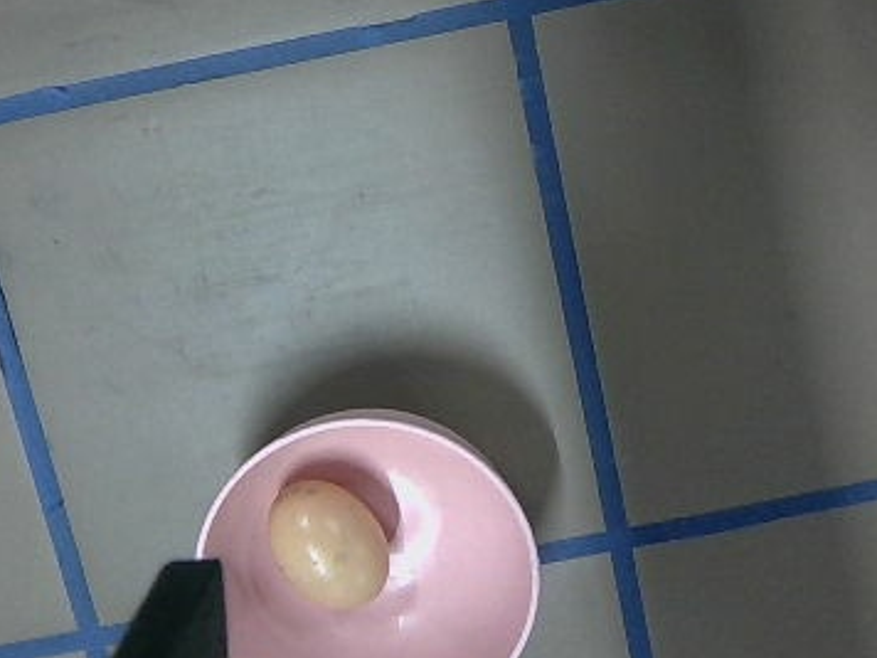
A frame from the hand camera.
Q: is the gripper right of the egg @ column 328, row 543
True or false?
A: true
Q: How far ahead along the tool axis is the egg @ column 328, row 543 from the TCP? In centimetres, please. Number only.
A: 29.0
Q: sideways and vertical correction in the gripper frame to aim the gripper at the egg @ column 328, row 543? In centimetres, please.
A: 7.2 to the left / 12.5 down
